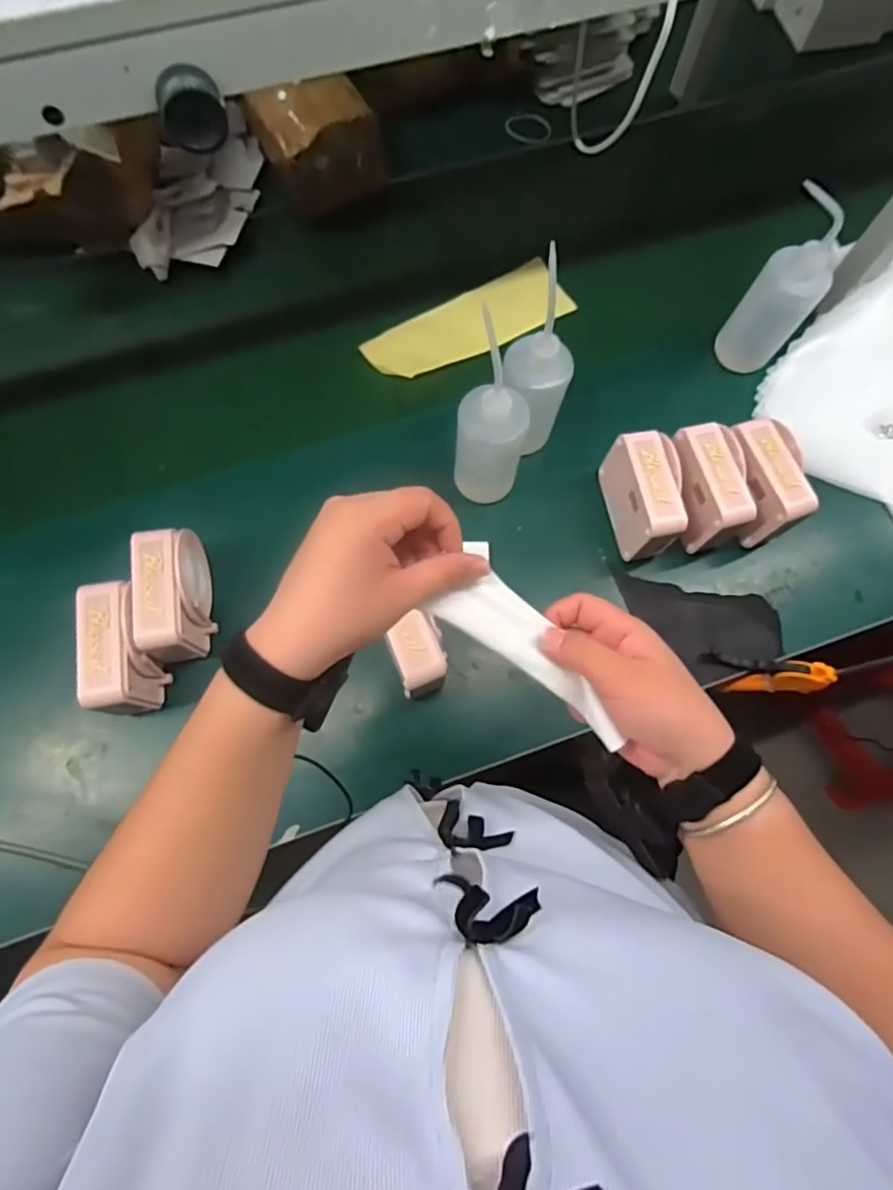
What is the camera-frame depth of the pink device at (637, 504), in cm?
69.5
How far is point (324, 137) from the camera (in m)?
0.762
